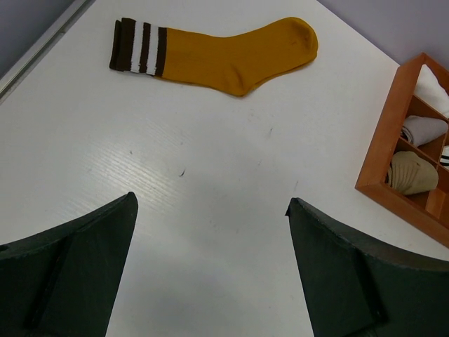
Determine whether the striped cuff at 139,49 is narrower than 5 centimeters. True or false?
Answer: false
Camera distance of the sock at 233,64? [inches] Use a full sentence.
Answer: From where the picture was taken, the sock at 233,64 is about 15.7 inches away.
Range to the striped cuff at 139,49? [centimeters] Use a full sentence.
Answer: Seen from the camera, the striped cuff at 139,49 lies at a depth of 36.1 centimeters.
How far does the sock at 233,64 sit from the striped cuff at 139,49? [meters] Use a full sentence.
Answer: A string stretched from the striped cuff at 139,49 to the sock at 233,64 would measure 0.131 meters.
